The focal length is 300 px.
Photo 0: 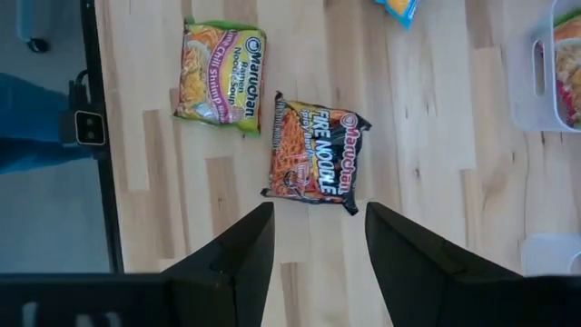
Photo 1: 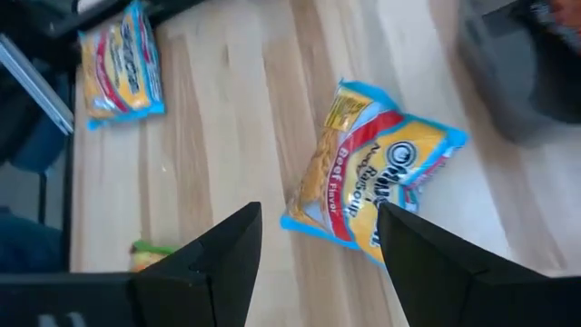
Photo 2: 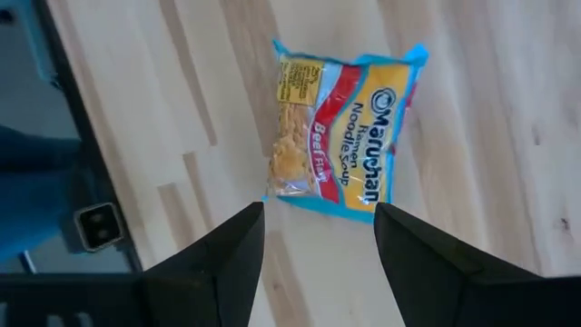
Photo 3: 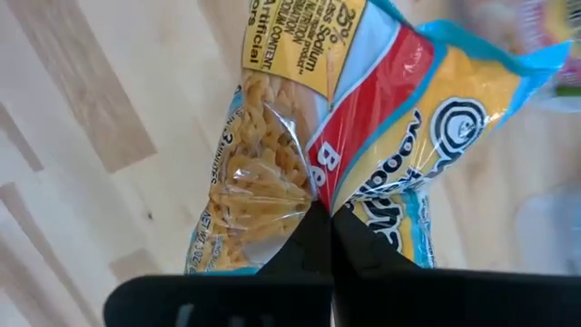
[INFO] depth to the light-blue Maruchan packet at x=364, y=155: 100 mm
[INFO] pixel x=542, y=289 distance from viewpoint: 34 mm
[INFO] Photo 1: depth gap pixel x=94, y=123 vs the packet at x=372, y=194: 172 mm
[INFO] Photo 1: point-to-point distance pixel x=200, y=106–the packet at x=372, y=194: 239 mm
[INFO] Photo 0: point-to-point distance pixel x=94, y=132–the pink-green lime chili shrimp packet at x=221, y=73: 190 mm
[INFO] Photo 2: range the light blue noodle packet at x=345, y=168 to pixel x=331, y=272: 120 mm
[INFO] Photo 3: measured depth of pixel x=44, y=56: 223 mm
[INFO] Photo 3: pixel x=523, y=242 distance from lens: 337 mm
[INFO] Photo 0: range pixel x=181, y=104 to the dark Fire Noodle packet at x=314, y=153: 183 mm
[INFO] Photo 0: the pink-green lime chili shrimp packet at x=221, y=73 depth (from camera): 357 mm
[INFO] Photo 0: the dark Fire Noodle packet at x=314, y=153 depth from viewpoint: 340 mm
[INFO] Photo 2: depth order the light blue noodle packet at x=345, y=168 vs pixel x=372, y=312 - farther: pixel x=372, y=312
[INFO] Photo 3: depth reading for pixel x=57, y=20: 220 mm
